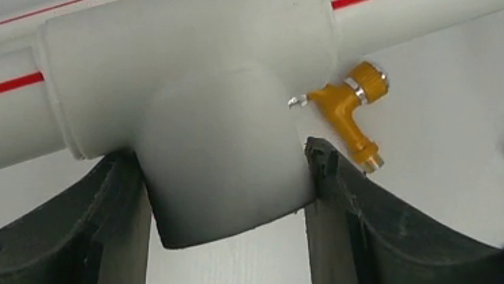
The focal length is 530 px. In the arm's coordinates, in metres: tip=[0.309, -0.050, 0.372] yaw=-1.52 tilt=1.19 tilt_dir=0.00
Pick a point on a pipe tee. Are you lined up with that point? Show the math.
Pipe tee: pixel (192, 72)
Spot straight below the gripper: (228, 146)
Offset right in the image: about -0.012 m
Offset up in the image: about 0.007 m
Image right, in the arm's axes = (cos(yaw), sin(yaw)) = (cos(-1.52), sin(-1.52)) = (0.051, -0.999)
Image up, in the arm's axes = (-sin(yaw), cos(yaw)) = (0.999, 0.051)
Move = offset right * image right + offset up * image up = -0.012 * (0.051, -0.999) + 0.007 * (0.999, 0.051) = (0.006, 0.012) m
Goal = tip + move = (0.309, -0.050) + (0.006, 0.012) = (0.315, -0.038) m
Length of the move = sqrt(0.006^2 + 0.012^2) = 0.013 m
Lined up (within 0.02 m)? 0.013 < 0.02, so yes
